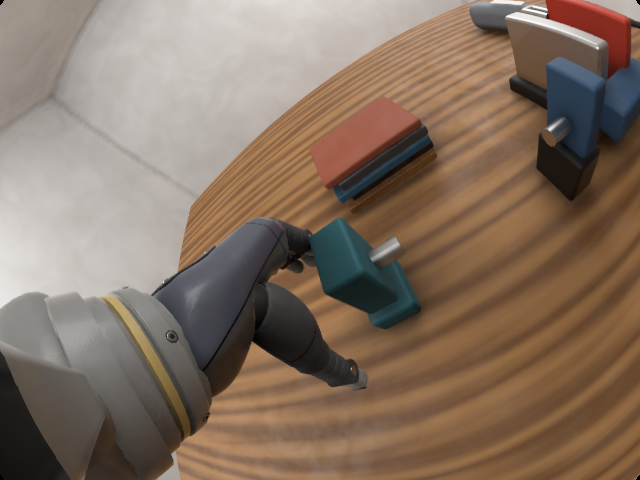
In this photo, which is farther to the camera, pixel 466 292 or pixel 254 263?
pixel 466 292

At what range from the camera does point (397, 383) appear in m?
0.189

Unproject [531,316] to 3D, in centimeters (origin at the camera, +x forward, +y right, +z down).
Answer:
(14.1, 18.2, 6.6)

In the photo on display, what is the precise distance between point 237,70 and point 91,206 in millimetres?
1751

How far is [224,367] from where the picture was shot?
2.68 inches

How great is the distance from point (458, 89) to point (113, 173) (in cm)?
263.7

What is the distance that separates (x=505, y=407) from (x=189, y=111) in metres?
2.654

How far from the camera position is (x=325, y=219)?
1.135 feet

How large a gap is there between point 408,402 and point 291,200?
14.00 inches

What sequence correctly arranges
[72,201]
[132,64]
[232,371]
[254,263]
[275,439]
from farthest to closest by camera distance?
[132,64], [72,201], [275,439], [254,263], [232,371]

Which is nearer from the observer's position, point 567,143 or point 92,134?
point 567,143

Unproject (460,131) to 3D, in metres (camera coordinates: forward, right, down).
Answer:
(0.265, 0.193, -0.149)

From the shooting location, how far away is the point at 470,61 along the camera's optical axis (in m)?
0.305

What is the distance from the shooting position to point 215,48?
1494 millimetres

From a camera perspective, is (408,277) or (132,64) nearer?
(408,277)

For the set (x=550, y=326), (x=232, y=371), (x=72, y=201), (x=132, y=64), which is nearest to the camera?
(x=232, y=371)

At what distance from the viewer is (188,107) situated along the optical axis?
1.831 meters

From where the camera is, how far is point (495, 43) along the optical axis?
0.925 ft

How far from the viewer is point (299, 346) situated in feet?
0.329

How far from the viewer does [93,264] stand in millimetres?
1172

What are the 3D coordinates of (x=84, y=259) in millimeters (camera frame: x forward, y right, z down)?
(1115, -1688, 140)

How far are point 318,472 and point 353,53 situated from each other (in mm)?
2654

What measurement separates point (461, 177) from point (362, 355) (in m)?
0.229
